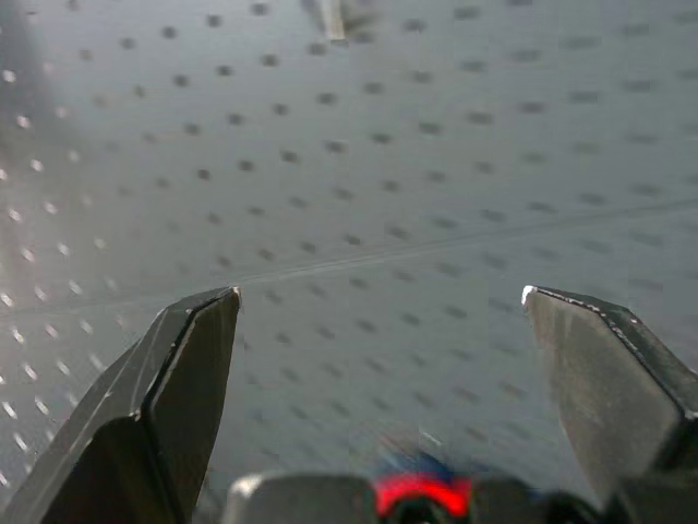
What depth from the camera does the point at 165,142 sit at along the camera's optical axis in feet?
0.769

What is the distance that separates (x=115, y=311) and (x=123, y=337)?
0.017m

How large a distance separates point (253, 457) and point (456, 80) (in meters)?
0.248

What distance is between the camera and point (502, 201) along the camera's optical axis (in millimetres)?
218

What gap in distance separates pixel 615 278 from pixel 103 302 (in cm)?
29.1

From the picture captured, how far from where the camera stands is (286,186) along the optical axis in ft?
0.754

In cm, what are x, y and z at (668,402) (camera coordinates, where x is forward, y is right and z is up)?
(6.2, 4.7, -2.0)

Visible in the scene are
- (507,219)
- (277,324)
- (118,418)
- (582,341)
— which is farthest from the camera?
(277,324)

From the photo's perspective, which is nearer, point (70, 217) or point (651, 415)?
point (651, 415)

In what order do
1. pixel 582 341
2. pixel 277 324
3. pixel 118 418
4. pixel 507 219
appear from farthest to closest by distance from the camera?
pixel 277 324 → pixel 507 219 → pixel 582 341 → pixel 118 418

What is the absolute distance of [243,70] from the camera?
0.726 feet

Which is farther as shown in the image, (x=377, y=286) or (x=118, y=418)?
(x=377, y=286)

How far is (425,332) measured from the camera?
0.776 feet

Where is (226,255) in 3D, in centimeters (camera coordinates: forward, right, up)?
(24.2, -6.9, 0.4)

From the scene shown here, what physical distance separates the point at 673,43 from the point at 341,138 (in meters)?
0.160

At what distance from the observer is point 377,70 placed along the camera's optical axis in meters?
0.214

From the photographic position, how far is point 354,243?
232mm

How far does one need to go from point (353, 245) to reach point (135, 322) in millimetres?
142

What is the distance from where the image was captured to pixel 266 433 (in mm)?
265

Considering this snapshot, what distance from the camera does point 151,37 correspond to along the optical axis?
0.735 ft

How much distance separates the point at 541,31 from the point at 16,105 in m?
0.285

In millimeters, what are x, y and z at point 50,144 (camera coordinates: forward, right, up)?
(245, -172, 69)

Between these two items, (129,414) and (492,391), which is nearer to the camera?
(129,414)
